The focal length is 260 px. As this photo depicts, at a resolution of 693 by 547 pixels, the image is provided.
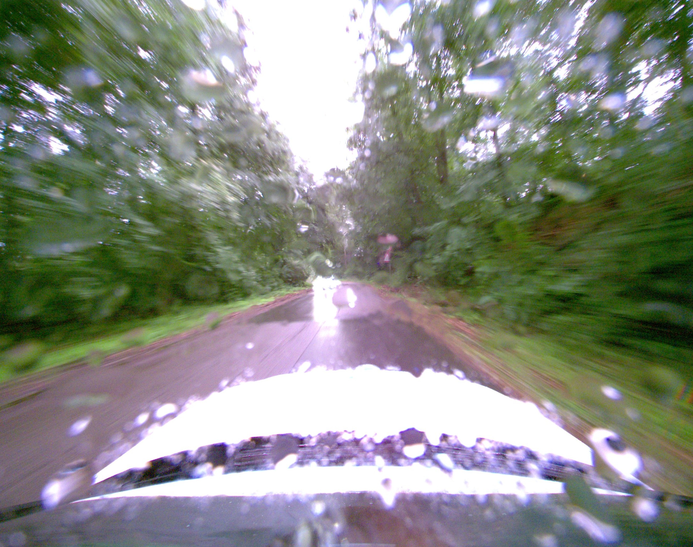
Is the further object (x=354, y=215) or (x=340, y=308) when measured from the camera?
(x=354, y=215)

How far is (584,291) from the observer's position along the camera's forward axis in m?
7.18

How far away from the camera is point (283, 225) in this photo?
3320cm

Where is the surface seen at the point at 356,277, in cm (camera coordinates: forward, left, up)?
(6352, -120, -134)

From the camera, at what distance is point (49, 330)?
24.8 feet

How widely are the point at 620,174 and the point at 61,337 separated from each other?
43.4ft

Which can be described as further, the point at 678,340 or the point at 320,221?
the point at 320,221

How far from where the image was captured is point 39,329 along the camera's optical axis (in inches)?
303

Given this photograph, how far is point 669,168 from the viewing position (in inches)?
168

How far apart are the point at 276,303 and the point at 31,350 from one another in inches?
370

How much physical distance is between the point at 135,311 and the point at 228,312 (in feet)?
15.2

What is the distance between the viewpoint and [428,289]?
47.8 feet

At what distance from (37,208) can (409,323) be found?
10675 millimetres

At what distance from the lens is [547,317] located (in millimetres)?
6140

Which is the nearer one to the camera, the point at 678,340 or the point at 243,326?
the point at 678,340

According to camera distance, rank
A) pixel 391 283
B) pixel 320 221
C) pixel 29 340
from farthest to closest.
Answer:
pixel 320 221
pixel 391 283
pixel 29 340

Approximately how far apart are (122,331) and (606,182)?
13.0 m

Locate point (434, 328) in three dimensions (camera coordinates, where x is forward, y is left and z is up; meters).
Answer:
(6.84, -2.19, -1.48)

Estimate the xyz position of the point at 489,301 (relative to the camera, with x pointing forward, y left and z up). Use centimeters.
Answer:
(987, -527, -110)

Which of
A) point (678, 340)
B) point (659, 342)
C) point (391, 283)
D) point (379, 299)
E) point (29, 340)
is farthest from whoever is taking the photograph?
point (391, 283)

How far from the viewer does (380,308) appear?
11.3 meters

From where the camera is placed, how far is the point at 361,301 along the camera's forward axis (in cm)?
1417

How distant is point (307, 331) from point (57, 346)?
5.97 m
